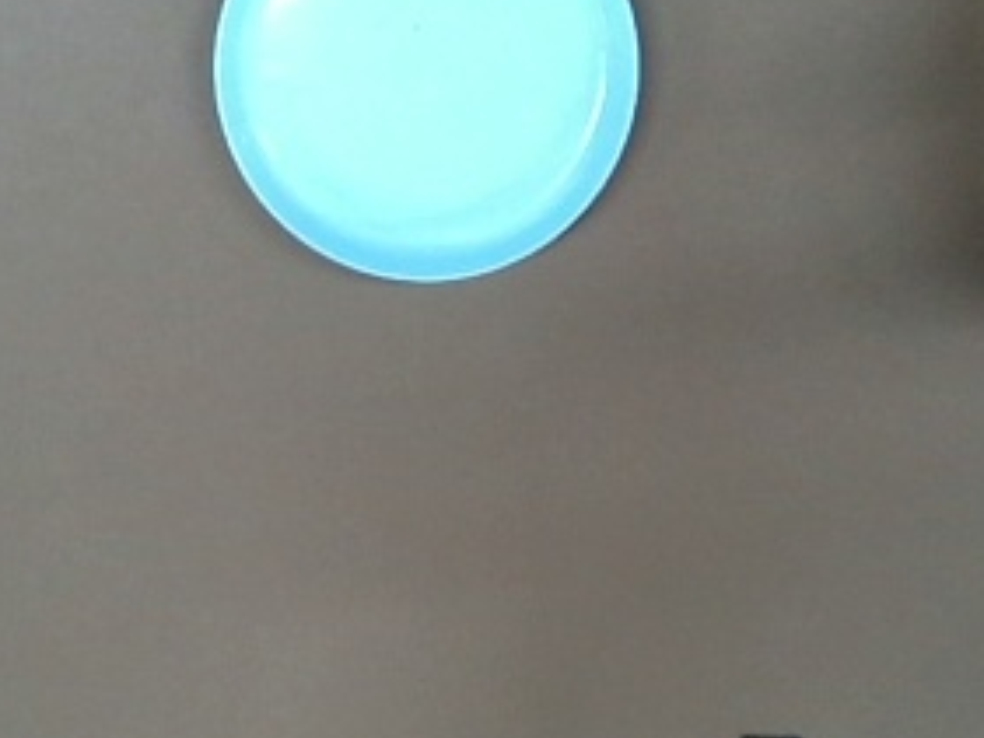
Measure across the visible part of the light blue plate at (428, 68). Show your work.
Physical span ≈ 18.5 cm
Edges: (217, 93), (634, 41)
Span in pixels = √((634 − 217)² + (93 − 41)²) = 420 px
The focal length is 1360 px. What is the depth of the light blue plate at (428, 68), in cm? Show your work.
Depth = focal length × physical span ÷ span in pixels = 1360 × 18.5 ÷ 420 = 59.9 cm
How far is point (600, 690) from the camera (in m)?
0.676
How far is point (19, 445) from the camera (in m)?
0.653
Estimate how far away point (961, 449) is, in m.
0.646
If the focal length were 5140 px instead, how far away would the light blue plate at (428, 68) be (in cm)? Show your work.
Depth = focal length × physical span ÷ span in pixels = 5140 × 18.5 ÷ 420 = 226.4 cm
